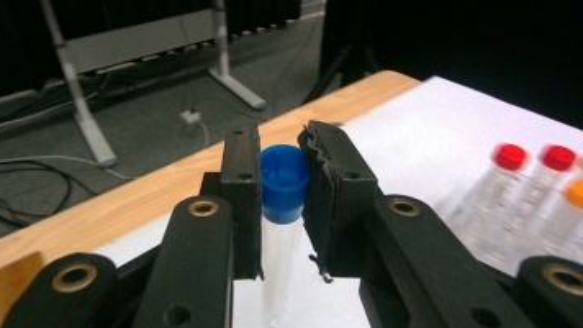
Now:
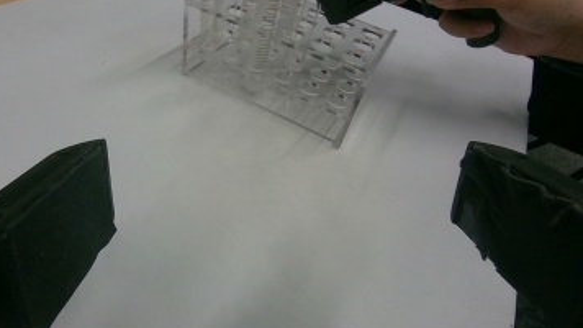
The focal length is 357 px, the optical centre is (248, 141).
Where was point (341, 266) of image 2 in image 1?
out of view
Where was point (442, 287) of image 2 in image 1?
out of view
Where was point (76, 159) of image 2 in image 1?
on the gripper
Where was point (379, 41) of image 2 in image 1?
out of view
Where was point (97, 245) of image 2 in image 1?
on the gripper
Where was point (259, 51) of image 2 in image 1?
hidden
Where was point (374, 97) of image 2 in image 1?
out of view
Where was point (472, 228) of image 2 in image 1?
on the gripper
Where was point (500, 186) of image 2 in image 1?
on the gripper
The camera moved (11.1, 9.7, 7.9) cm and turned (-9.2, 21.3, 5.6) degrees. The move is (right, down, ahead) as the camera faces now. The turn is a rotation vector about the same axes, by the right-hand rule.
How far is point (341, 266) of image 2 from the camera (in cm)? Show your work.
Same point in image 1: out of view, so can't triangulate
Depth ≈ 21.1 cm
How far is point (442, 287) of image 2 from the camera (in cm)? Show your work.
Same point in image 1: out of view, so can't triangulate
Depth ≈ 21.0 cm
